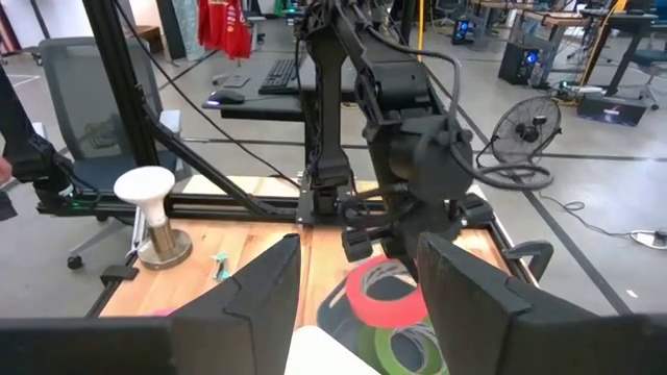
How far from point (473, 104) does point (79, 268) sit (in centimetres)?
401.4

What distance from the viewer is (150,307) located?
558 millimetres

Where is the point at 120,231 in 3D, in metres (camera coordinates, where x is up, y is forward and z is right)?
(-0.241, 1.920, -1.206)

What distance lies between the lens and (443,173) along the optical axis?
0.997 ft

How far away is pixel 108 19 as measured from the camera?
53.0 centimetres

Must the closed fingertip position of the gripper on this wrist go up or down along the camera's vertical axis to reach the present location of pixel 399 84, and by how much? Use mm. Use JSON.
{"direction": "up", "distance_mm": 128}

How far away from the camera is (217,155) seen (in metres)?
2.800

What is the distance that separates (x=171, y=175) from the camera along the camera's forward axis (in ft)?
1.927

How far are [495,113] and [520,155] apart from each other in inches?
52.88

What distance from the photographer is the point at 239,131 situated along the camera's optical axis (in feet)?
10.597

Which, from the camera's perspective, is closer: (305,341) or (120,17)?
(305,341)

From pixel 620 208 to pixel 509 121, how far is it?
3.125 feet

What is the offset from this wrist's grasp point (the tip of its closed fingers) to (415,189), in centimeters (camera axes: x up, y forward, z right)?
(1.9, 20.0, 6.7)

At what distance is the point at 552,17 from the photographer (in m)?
4.462

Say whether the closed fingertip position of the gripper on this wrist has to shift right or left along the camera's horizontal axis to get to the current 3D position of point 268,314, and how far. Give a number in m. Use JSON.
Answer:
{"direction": "left", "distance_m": 0.023}

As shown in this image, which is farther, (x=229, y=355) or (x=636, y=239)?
(x=636, y=239)

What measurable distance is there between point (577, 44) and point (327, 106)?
6.036 meters

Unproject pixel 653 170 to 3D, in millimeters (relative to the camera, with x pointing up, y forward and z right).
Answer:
(162, 2769, 2687)

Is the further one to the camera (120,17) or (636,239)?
(636,239)

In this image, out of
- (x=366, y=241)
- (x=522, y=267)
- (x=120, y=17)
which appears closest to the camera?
(x=366, y=241)

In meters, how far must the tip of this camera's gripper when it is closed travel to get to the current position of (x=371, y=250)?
0.297

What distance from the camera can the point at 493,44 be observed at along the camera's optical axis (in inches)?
246.66

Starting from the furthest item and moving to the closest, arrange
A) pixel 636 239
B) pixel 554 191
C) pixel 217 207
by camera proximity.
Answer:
pixel 554 191 > pixel 636 239 > pixel 217 207

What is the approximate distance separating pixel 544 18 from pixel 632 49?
53.06 inches

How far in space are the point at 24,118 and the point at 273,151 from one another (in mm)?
2308

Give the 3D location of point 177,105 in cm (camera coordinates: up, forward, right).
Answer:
(88.9, 354.7, -161.5)

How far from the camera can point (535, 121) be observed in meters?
2.442
